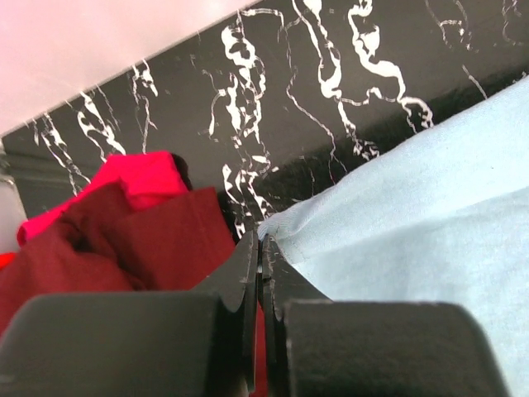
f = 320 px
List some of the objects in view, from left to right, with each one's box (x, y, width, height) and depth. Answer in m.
bright red cloth: [0, 253, 16, 17], 0.287 m
dark red cloth: [0, 184, 234, 149], 0.239 m
bright red cloth: [17, 151, 171, 95], 0.291 m

